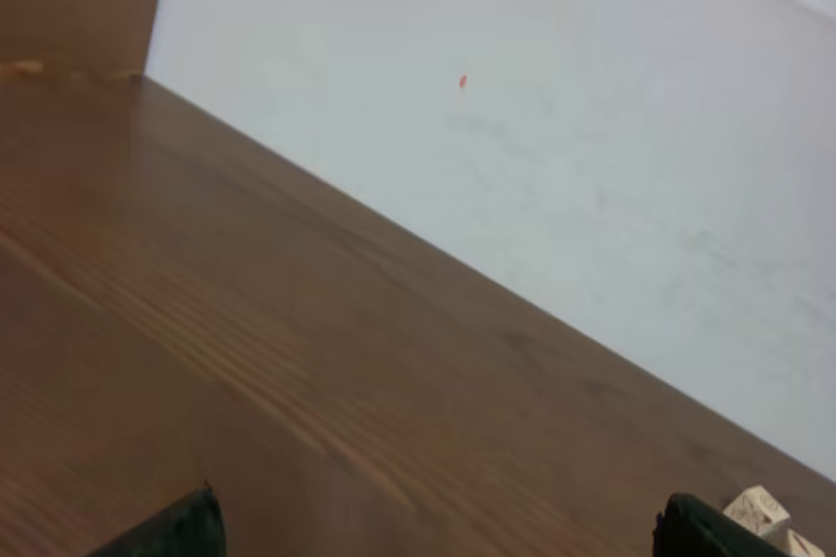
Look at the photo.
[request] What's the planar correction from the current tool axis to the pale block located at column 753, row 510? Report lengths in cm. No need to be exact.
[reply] 24 cm to the right and 25 cm down
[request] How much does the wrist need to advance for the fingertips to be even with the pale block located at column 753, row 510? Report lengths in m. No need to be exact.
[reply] 0.26 m
